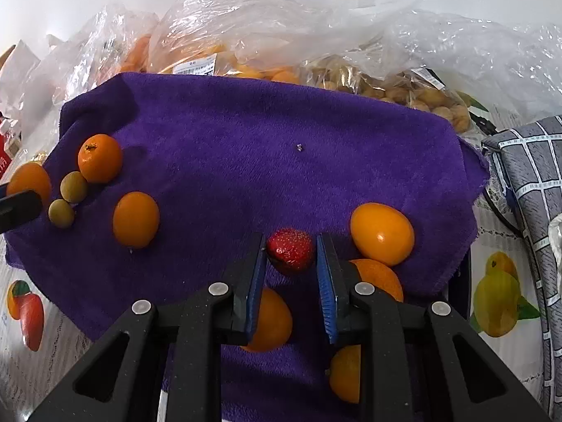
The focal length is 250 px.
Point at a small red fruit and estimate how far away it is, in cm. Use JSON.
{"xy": [289, 246], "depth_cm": 11.3}
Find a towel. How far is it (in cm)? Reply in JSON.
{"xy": [232, 158], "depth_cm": 18.7}
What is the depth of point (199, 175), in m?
0.178
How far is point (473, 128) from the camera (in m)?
0.198
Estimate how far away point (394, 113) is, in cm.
17.2
